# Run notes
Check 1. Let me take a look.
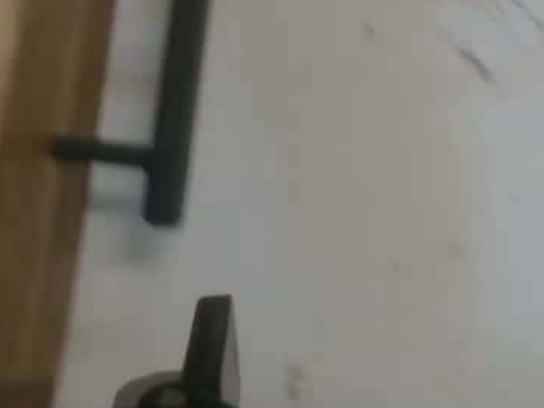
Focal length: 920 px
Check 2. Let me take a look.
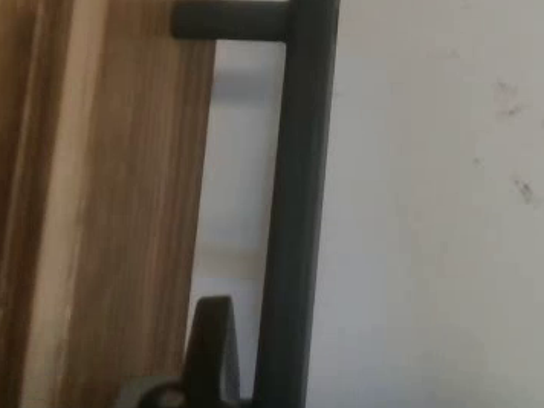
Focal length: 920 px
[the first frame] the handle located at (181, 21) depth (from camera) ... 386 mm
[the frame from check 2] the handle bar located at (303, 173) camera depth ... 299 mm
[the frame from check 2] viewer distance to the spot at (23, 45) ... 240 mm
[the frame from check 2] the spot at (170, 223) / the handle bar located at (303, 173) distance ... 57 mm
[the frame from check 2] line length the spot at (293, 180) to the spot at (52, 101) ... 89 mm
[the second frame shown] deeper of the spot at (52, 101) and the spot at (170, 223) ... the spot at (170, 223)
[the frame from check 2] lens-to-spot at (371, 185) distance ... 352 mm
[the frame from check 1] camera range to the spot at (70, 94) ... 395 mm
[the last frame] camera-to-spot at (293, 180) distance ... 300 mm
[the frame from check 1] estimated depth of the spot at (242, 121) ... 432 mm
